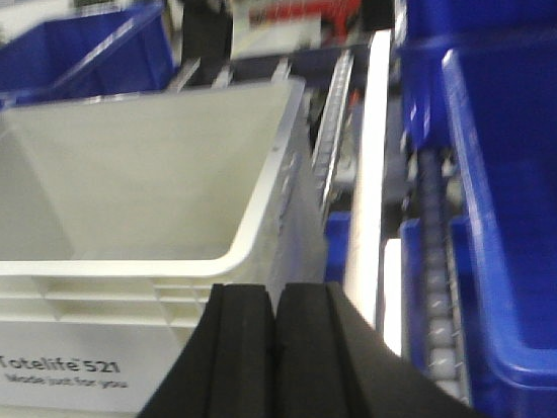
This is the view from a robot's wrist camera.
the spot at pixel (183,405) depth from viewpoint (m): 0.08
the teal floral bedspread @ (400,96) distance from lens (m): Not found.
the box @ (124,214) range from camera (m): 0.68
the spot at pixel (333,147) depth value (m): 0.86
